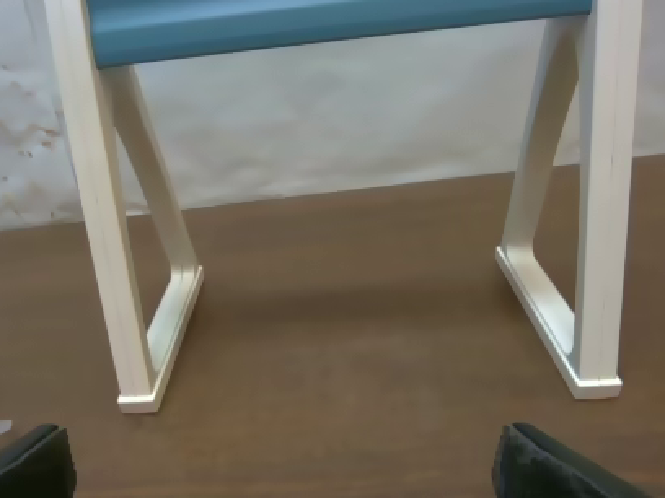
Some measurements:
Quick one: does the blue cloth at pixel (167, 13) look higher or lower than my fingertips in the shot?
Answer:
higher
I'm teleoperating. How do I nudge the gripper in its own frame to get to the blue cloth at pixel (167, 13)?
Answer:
2.6 inches left; 2.3 inches up; 9.2 inches forward
